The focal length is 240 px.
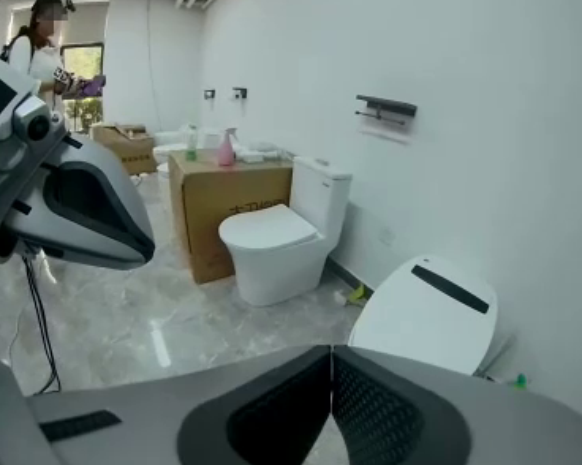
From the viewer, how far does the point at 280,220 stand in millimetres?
1275

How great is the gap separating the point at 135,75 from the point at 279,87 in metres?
3.206

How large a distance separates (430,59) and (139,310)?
186.0 centimetres

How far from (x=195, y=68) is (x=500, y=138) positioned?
457.3cm

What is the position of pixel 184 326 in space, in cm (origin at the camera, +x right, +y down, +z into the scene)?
(-54.3, 46.6, 114.3)

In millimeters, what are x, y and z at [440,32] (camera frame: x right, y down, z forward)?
(598, -863, 705)

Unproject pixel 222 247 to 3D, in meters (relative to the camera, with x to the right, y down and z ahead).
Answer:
(-0.395, 0.086, 1.377)

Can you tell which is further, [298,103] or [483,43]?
[298,103]

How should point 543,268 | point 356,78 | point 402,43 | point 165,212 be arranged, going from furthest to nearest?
1. point 165,212
2. point 356,78
3. point 402,43
4. point 543,268

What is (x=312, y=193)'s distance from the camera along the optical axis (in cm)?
123.8

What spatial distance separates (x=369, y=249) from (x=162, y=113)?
165.43 inches

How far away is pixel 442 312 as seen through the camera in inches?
25.63

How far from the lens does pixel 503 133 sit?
625 mm

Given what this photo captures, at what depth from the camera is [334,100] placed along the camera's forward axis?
1304mm

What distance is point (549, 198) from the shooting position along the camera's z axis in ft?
1.741

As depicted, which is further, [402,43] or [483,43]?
[402,43]

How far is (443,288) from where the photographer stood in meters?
0.719

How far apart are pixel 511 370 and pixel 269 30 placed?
2.863 meters

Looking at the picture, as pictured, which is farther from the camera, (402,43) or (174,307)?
(174,307)

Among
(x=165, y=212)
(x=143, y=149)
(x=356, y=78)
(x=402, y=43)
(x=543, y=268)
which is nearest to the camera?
(x=543, y=268)

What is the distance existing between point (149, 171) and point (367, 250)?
3.424 meters

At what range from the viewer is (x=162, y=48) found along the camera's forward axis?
3213 millimetres

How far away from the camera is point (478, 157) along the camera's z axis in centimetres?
72.7
